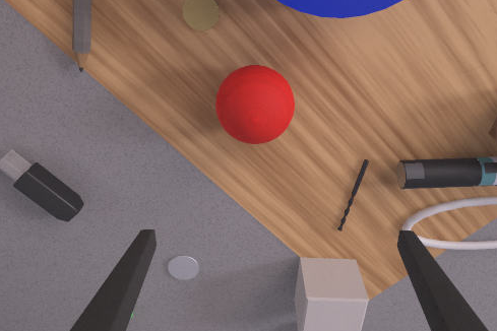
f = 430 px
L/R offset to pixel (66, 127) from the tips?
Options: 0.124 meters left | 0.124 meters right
0.124 meters left

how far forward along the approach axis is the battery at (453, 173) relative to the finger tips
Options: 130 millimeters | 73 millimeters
130 millimeters

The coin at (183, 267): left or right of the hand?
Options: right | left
left

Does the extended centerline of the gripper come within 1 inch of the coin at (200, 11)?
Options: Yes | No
No

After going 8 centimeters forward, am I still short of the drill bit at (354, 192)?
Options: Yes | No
Yes

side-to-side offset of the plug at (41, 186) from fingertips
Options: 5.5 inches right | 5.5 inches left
5.5 inches left

